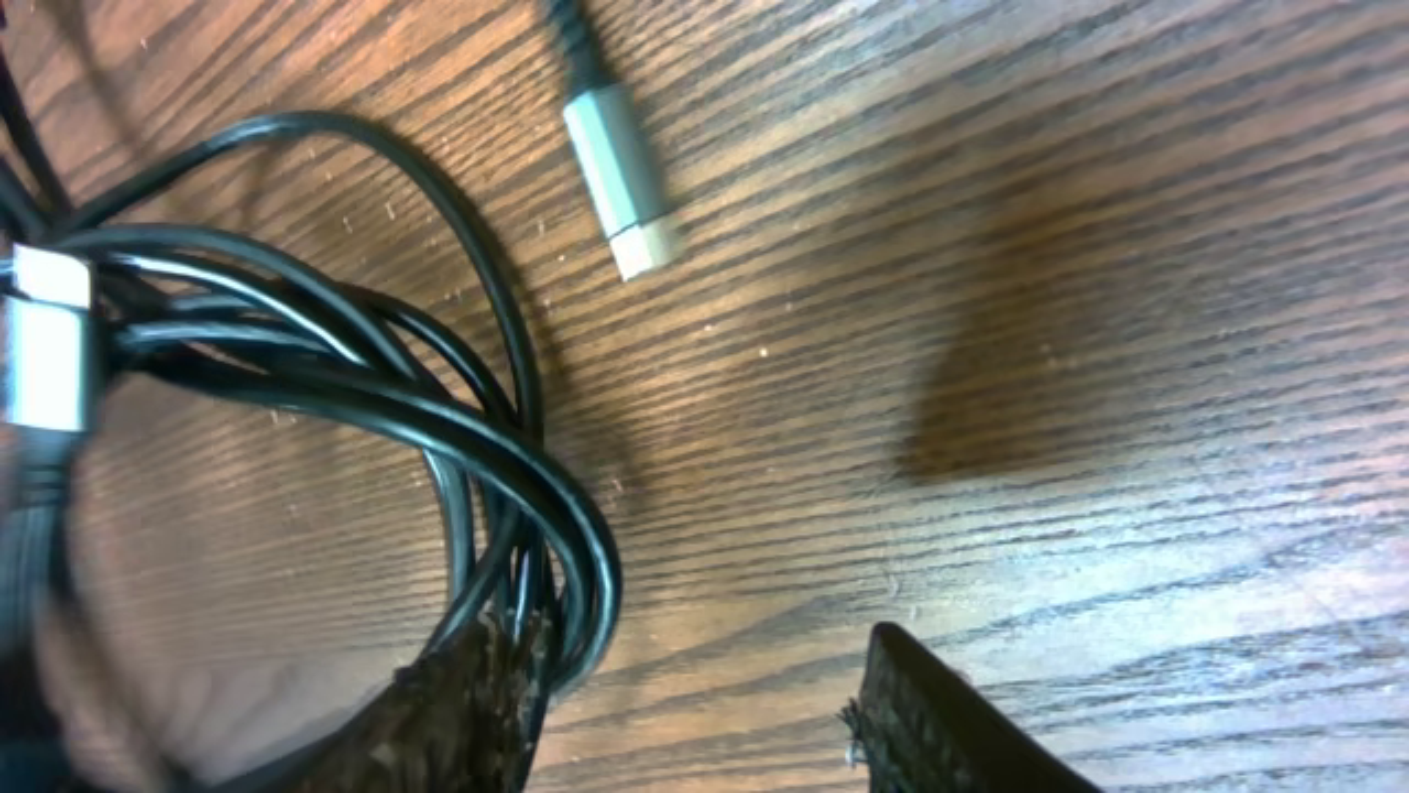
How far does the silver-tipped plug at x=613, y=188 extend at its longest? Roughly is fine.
1 in.
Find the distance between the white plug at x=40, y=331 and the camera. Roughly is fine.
4 in.
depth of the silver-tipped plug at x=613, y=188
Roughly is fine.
5 in.
